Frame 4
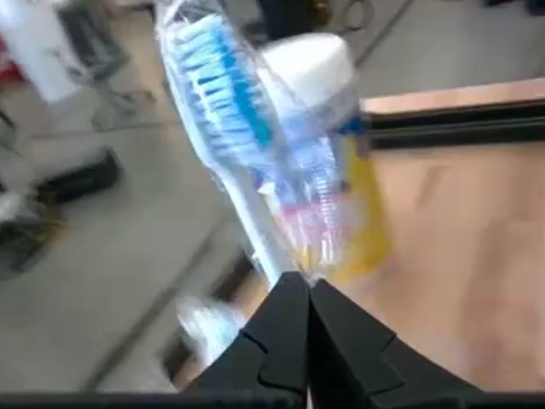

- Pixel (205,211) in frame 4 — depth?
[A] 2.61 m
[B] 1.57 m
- [A] 2.61 m
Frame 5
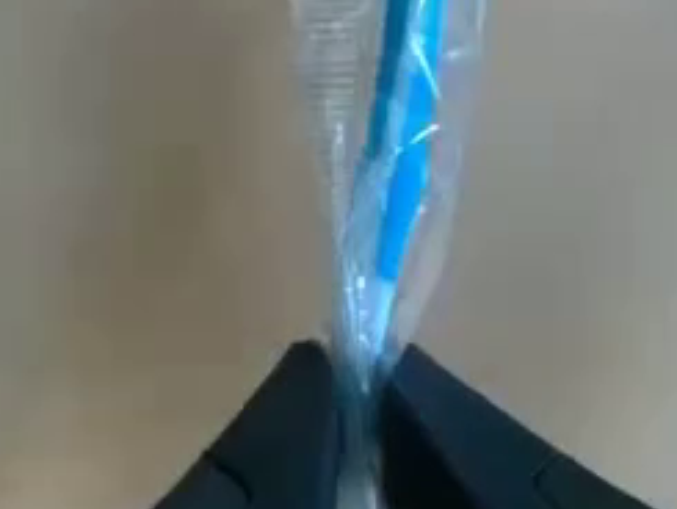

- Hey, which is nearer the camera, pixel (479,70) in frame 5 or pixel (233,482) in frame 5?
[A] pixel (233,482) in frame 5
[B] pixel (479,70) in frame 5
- [A] pixel (233,482) in frame 5
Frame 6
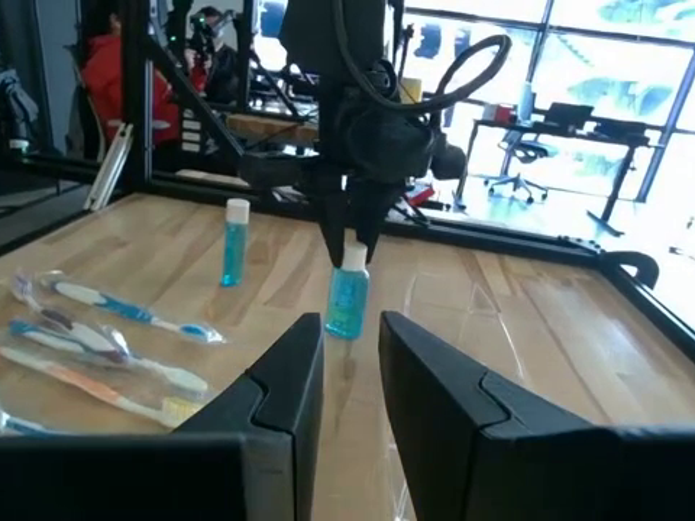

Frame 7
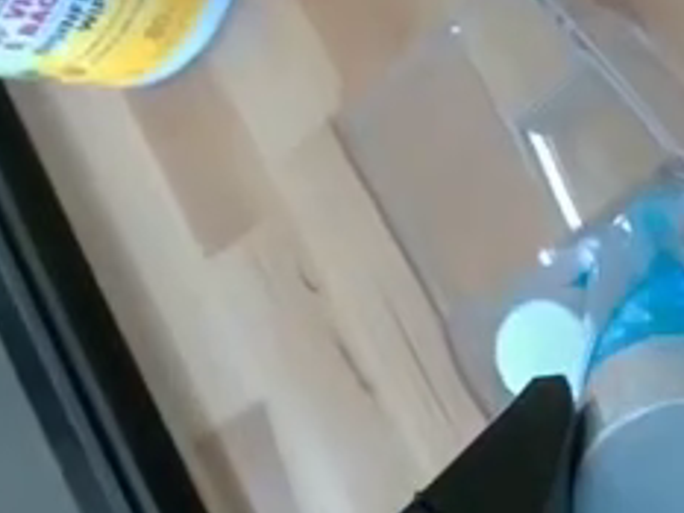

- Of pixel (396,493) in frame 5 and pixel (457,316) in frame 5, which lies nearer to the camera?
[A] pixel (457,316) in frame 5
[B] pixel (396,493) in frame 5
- [B] pixel (396,493) in frame 5
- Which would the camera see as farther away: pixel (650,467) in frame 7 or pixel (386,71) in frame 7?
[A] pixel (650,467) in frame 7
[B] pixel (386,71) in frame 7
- [B] pixel (386,71) in frame 7
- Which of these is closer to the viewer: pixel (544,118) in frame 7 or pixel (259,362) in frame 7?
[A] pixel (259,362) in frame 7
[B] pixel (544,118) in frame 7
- [B] pixel (544,118) in frame 7
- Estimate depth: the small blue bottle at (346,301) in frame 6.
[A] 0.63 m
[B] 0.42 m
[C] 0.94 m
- [B] 0.42 m
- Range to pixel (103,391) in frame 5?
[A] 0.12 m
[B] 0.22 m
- [A] 0.12 m
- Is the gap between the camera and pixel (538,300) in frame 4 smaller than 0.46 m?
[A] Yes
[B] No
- [A] Yes
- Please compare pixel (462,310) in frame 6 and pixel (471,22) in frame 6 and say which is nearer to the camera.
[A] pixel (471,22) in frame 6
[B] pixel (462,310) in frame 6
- [B] pixel (462,310) in frame 6
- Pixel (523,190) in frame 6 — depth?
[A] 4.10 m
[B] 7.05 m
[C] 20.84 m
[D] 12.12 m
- [A] 4.10 m
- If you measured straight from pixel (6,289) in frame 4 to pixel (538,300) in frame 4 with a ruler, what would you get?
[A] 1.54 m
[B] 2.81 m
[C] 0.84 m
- [B] 2.81 m
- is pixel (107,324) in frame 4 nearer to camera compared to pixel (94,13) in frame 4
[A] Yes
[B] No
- [A] Yes
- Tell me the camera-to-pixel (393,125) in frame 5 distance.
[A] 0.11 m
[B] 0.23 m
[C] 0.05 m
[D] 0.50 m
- [A] 0.11 m
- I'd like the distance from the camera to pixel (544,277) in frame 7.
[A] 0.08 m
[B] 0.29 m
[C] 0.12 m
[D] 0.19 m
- [B] 0.29 m
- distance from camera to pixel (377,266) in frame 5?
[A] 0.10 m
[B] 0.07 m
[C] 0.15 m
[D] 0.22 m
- [A] 0.10 m
